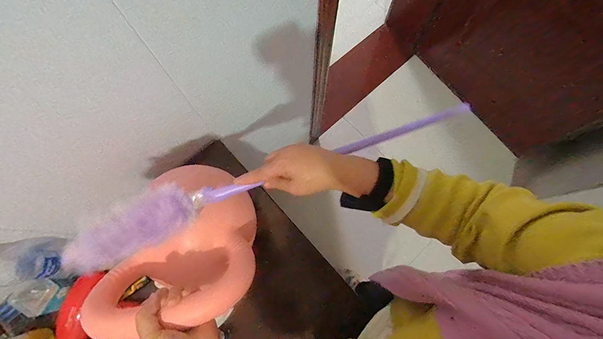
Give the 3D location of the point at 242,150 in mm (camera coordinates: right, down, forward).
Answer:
(-181, -57, 849)

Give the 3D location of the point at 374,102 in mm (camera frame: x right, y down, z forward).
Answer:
(445, -408, 1682)

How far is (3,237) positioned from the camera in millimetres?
530

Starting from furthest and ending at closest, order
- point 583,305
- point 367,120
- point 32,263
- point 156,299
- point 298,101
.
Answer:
1. point 367,120
2. point 298,101
3. point 32,263
4. point 156,299
5. point 583,305

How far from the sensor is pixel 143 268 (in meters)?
0.452

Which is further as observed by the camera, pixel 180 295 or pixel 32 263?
pixel 32 263

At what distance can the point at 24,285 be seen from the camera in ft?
2.031

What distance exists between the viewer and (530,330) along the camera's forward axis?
0.214 meters

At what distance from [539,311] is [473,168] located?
88.0cm

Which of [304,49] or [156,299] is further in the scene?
[304,49]

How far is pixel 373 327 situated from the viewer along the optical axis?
1.564 ft

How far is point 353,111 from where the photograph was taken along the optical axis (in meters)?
1.698

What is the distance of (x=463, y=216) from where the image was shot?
1.145 ft

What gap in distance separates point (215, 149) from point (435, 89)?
1.328m

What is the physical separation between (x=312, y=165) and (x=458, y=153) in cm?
78.7

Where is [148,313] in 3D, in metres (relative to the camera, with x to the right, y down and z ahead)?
(-0.187, 0.176, 0.341)

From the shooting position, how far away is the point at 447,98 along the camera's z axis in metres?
1.558

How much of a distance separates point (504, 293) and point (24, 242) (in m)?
0.812

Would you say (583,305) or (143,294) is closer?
(583,305)

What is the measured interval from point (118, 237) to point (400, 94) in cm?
158.1

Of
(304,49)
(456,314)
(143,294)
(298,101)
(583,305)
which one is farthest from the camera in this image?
(298,101)

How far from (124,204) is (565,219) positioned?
1.696ft

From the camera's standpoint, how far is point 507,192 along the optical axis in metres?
0.341
